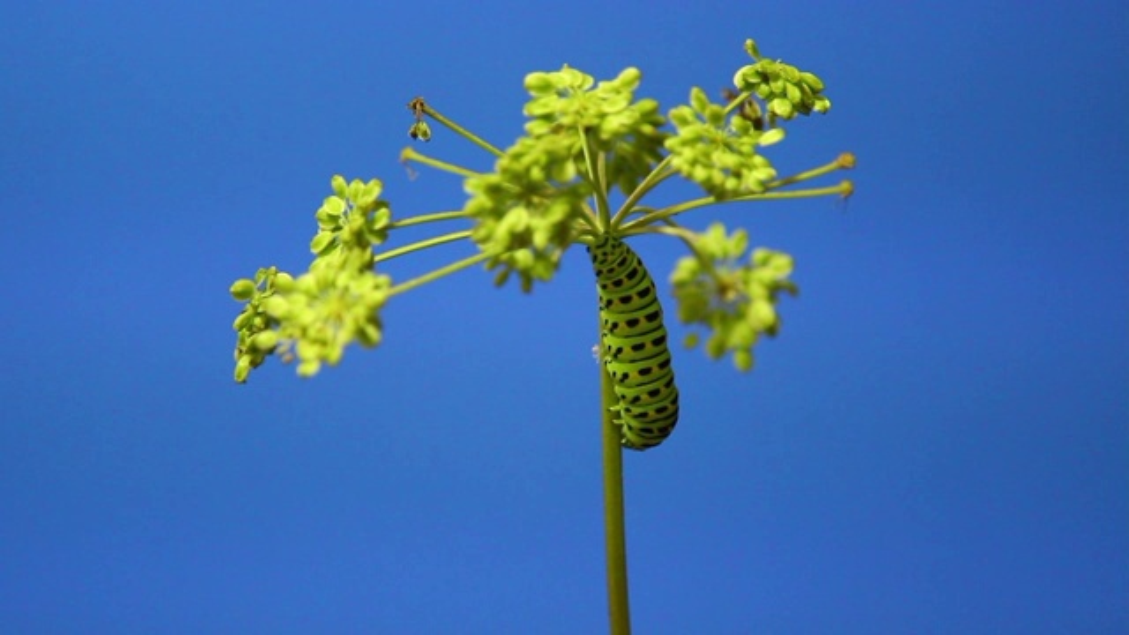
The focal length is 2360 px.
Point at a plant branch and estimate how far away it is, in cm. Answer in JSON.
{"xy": [747, 198], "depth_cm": 38.0}
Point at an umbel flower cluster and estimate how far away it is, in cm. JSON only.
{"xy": [565, 210], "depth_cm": 35.9}
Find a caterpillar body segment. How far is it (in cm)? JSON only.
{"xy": [634, 344], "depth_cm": 40.0}
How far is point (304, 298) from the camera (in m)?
0.37
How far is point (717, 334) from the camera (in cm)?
34.5
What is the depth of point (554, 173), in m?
0.36
